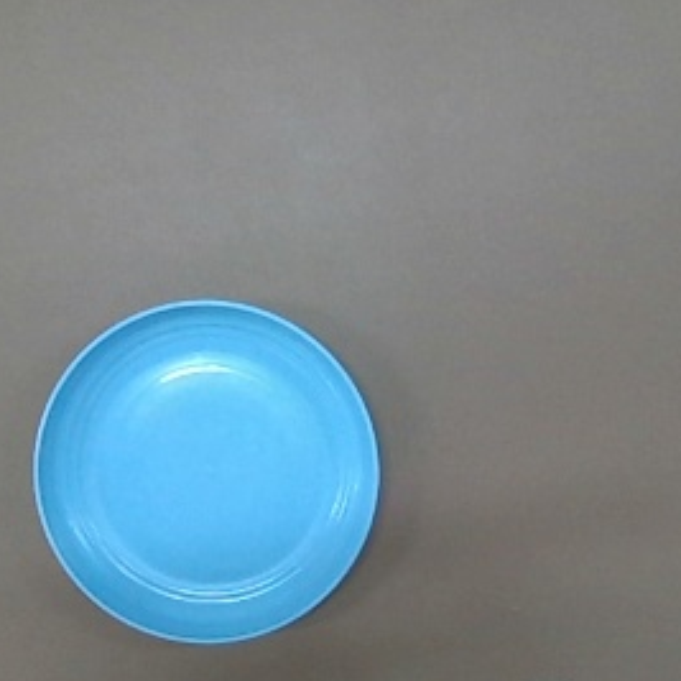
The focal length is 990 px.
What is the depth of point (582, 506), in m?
0.585
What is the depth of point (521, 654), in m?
0.588
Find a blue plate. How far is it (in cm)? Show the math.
Pixel: (207, 468)
Edges: (34, 471), (378, 471)
Apparent size = 378 − 34 = 344 px
Real size ≈ 19.8 cm
Depth = focal length × real size ÷ apparent size = 990 × 19.8 ÷ 344 = 57.0 cm
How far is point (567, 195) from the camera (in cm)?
58.1
